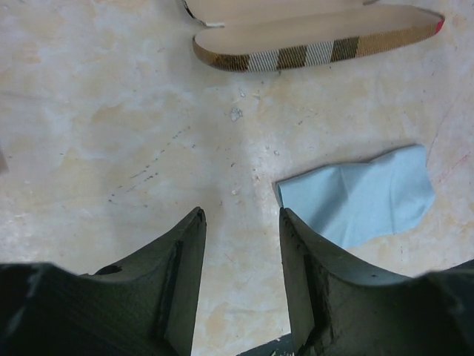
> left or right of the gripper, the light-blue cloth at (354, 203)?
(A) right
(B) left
(A) right
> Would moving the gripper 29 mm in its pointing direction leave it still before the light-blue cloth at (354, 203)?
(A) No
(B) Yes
(B) Yes
